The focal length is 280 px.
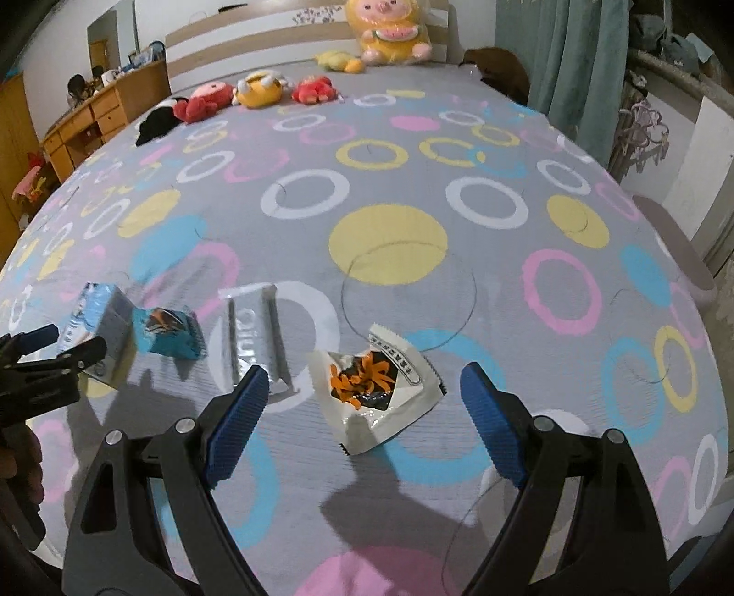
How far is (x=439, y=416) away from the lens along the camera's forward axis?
6.43 inches

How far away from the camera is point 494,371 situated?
179mm

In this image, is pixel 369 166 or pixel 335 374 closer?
pixel 335 374

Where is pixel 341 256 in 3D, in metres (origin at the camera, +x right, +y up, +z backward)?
(-0.022, 0.033, -0.246)

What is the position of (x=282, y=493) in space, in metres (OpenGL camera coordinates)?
(-0.050, -0.119, -0.133)

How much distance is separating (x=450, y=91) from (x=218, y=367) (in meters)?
0.923

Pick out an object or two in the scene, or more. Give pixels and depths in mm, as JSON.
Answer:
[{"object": "bedspread", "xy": [390, 193], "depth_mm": 307}, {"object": "white wrapper", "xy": [380, 390], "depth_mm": 167}]

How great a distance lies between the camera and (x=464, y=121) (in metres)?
0.489

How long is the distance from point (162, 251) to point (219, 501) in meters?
0.265

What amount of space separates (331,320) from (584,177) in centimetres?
49.6

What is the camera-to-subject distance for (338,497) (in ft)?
0.436

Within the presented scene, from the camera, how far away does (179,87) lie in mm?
1167

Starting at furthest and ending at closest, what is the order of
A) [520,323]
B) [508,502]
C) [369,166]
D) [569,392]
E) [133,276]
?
[369,166] → [133,276] → [520,323] → [569,392] → [508,502]

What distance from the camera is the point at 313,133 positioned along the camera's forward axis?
1.428 feet

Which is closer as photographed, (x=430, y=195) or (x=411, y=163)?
(x=430, y=195)

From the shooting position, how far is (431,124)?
1.527 feet

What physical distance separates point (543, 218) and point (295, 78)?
1.118 meters

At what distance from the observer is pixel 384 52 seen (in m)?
0.948
